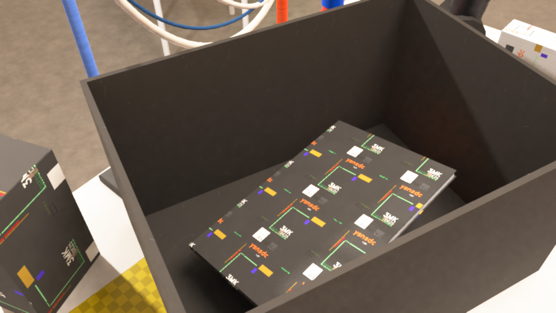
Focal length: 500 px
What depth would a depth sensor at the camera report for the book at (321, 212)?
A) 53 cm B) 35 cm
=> A)
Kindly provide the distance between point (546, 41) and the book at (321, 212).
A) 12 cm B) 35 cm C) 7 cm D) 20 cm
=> B)
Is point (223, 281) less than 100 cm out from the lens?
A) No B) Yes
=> B)
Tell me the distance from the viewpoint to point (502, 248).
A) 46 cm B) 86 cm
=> A)
